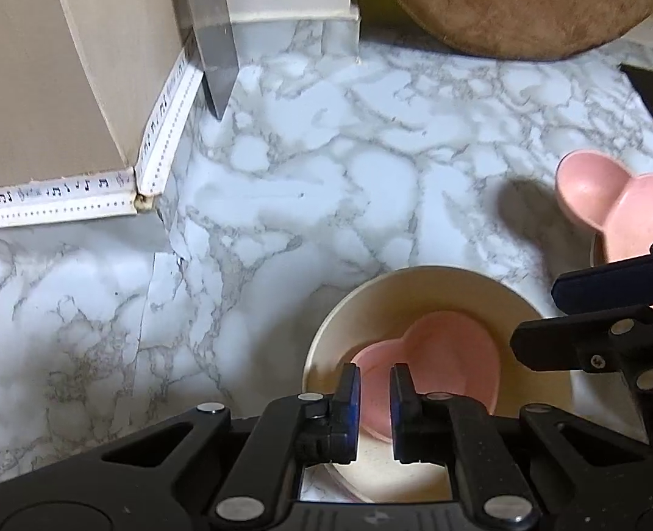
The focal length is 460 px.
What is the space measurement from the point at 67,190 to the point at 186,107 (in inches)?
4.52

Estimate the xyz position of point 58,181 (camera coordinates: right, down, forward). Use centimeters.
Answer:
(-19.0, -5.8, 27.8)

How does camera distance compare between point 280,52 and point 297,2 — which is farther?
point 280,52

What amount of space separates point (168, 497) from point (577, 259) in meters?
0.338

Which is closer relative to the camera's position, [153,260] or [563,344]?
[563,344]

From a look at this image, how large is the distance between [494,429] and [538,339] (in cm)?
7.2

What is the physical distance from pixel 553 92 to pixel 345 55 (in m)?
0.235

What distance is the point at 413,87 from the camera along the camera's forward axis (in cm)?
43.2

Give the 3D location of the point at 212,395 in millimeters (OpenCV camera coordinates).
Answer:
(-72, 80, 271)

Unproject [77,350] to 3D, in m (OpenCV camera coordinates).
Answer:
(-0.179, 0.060, 0.287)

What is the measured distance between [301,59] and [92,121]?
282mm

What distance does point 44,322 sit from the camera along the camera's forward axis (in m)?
0.299

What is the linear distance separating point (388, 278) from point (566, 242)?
20.4 centimetres

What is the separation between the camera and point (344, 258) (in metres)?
0.322

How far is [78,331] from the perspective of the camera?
11.62 inches

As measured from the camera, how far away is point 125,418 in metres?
0.262

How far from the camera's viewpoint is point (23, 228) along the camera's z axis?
0.293 m

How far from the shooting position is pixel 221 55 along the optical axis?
15.47 inches

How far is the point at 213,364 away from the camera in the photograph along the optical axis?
282 mm

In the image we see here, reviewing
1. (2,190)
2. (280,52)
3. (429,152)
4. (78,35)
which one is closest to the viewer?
(78,35)

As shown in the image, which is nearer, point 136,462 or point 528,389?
point 136,462

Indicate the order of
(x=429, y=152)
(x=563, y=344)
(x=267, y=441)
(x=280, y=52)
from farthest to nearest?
(x=280, y=52), (x=429, y=152), (x=563, y=344), (x=267, y=441)

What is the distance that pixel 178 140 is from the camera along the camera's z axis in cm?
31.8
